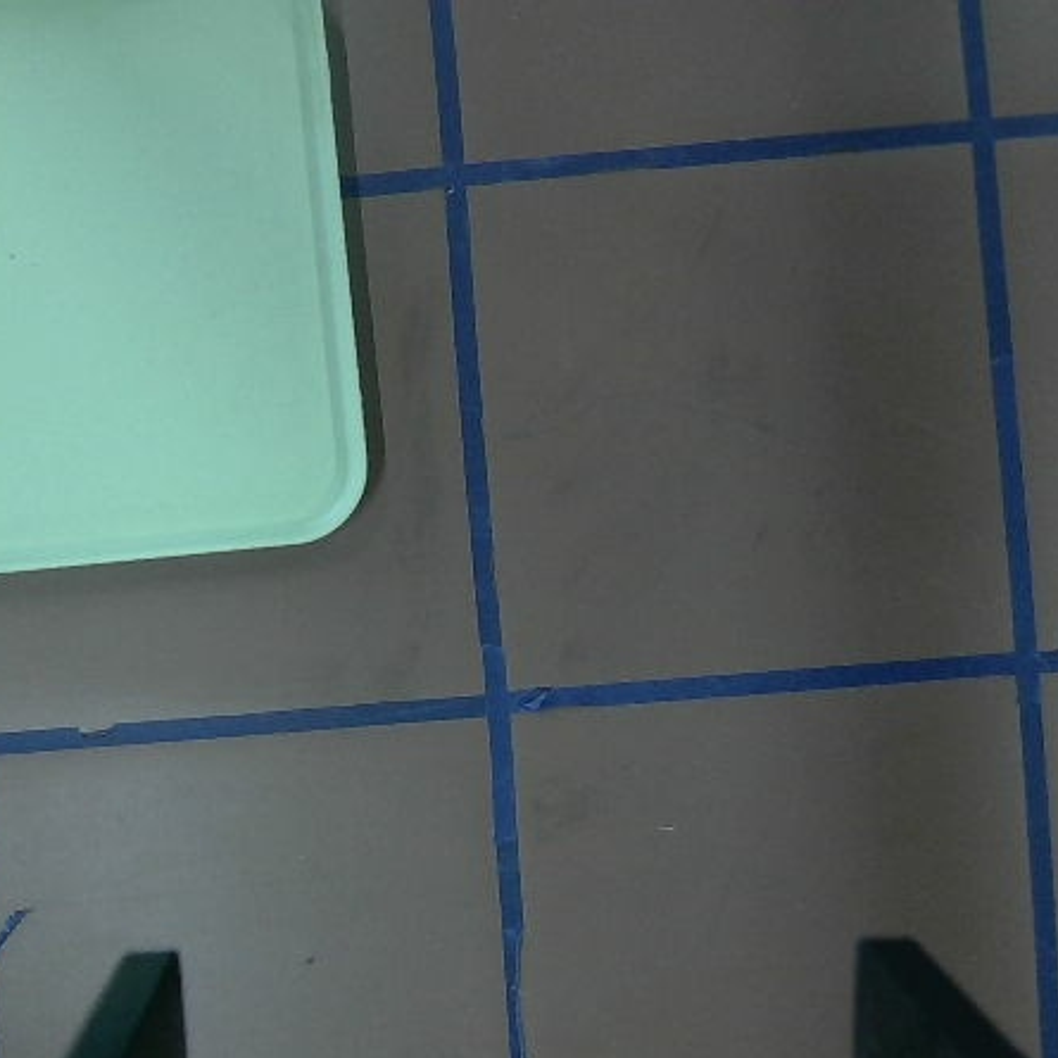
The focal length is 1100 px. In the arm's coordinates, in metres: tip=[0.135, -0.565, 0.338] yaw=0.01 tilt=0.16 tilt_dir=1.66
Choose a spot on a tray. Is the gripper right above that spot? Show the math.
Tray: at (10, 298)
Spot straight below the gripper: (475, 745)
Error right in the image ≈ -0.202 m
Error up in the image ≈ 0.204 m
Image right, in the arm's axes = (cos(yaw), sin(yaw)) = (cos(0.01), sin(0.01)) = (1.000, 0.010)
Image up, in the arm's axes = (-sin(yaw), cos(yaw)) = (-0.010, 1.000)
Move = error right * image right + error up * image up = -0.202 * (1.000, 0.010) + 0.204 * (-0.010, 1.000) = (-0.204, 0.202) m
Target = tip + move = (0.135, -0.565) + (-0.204, 0.202) = (-0.069, -0.363) m
Distance to move = sqrt((-0.204)^2 + 0.202^2) = 0.287 m
Lined up (within 0.02 m)? 0.287 >= 0.02, so no
